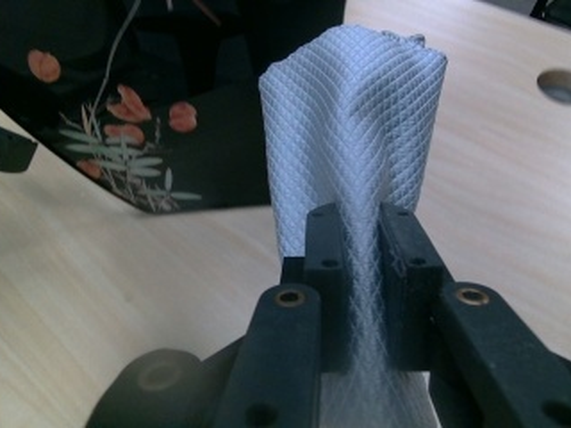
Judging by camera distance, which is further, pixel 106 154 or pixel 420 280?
pixel 106 154

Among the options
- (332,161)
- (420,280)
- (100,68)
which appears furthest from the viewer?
(100,68)

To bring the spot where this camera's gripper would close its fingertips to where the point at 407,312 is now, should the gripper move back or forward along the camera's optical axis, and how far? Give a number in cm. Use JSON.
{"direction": "back", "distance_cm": 3.6}

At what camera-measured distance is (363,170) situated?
9.7cm

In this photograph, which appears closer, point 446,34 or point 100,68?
point 100,68

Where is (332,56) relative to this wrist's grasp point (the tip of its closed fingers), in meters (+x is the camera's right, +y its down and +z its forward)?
(-0.006, -0.052, 0.000)

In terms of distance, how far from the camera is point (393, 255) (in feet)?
0.265

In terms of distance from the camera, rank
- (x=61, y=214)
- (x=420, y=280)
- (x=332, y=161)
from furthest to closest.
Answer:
(x=61, y=214), (x=332, y=161), (x=420, y=280)

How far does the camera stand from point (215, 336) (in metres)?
0.236

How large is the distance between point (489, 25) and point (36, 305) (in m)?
0.465

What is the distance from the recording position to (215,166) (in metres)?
0.256

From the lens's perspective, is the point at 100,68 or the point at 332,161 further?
the point at 100,68

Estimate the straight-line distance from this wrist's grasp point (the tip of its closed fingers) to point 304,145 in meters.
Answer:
0.030

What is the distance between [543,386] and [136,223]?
277 millimetres

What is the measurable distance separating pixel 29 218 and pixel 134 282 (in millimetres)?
104

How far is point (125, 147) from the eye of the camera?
0.798 feet

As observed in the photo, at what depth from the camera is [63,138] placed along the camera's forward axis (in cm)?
23.7

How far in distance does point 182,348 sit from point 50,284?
4.08 inches

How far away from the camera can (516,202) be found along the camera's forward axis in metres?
0.265

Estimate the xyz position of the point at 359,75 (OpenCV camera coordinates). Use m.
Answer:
(0.020, -0.038, 0.104)

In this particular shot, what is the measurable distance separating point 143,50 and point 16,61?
0.205 ft

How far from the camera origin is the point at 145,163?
0.253 metres

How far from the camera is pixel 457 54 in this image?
361 millimetres

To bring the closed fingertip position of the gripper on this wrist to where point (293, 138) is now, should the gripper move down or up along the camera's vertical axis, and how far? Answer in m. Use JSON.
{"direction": "up", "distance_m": 0.029}

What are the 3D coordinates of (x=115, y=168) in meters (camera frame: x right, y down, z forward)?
(-0.107, -0.029, 0.255)

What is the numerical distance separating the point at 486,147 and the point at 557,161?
2.14 inches

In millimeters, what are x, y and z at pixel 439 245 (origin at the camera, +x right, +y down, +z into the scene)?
(104, 21, 253)
